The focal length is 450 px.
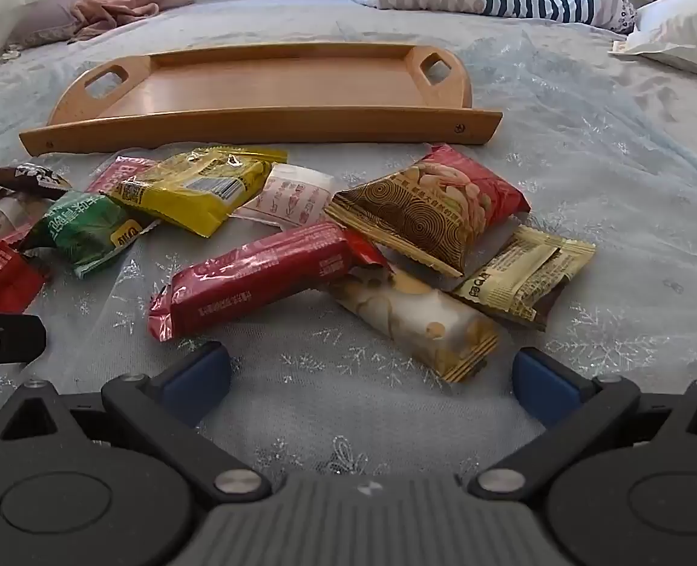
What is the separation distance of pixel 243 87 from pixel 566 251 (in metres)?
0.330

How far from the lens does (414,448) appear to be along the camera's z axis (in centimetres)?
12.5

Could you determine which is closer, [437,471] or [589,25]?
[437,471]

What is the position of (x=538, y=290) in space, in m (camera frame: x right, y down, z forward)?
(0.072, 0.004, 0.162)

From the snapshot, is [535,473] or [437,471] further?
[437,471]

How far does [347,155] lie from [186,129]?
0.116 meters

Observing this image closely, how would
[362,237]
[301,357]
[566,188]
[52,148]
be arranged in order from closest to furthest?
[301,357] < [362,237] < [566,188] < [52,148]

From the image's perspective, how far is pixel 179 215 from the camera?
0.655ft

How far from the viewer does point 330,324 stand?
16.3cm

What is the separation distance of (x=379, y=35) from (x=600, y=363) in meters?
0.624

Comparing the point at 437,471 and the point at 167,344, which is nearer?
the point at 437,471

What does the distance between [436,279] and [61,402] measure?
0.457ft

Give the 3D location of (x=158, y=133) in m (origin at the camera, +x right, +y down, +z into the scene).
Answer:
(-0.137, -0.103, 0.289)

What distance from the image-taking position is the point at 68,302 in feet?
0.559

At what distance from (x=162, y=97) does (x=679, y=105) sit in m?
0.637

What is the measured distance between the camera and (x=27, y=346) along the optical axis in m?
0.142

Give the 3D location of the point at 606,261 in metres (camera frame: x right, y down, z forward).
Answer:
(0.119, -0.008, 0.185)

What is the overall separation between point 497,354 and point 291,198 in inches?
4.51

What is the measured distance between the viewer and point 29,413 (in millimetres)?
72

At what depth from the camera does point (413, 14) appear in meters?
0.978

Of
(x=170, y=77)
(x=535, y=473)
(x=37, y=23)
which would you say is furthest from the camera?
(x=37, y=23)

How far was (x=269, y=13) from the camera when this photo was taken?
972 mm

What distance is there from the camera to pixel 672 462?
5.2 cm
